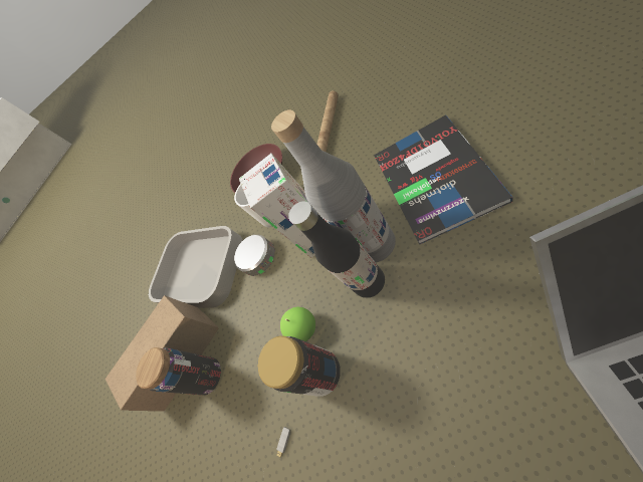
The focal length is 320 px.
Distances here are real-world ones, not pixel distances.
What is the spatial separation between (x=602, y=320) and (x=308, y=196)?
0.350m

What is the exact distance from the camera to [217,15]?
1.553 metres

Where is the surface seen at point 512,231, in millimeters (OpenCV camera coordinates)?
(284, -14, 471)

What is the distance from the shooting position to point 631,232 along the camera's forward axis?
0.267 m

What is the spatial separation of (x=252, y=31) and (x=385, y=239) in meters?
1.180

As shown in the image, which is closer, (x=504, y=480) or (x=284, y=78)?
(x=504, y=480)

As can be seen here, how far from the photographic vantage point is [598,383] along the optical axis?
34.8 cm

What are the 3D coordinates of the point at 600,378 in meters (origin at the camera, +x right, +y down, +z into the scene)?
(0.307, 0.151, 0.349)

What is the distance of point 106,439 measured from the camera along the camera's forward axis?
0.656m

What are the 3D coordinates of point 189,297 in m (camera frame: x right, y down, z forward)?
(-0.304, 0.130, 0.729)

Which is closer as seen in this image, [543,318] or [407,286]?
[543,318]

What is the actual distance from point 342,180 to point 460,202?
23.4cm

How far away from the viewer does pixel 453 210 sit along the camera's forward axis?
0.514 meters

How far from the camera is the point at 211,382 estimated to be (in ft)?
1.872

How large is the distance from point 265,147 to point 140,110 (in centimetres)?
101.1

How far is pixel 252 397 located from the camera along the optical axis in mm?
546

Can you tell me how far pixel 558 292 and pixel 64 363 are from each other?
43.08 inches

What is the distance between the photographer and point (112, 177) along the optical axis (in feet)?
4.131

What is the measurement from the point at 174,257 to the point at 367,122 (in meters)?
0.582

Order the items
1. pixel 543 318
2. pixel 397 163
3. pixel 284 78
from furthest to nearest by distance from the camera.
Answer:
pixel 284 78 > pixel 397 163 > pixel 543 318

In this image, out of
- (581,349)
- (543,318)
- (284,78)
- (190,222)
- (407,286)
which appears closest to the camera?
(581,349)

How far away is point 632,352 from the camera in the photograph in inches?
13.61

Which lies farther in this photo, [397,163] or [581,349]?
[397,163]
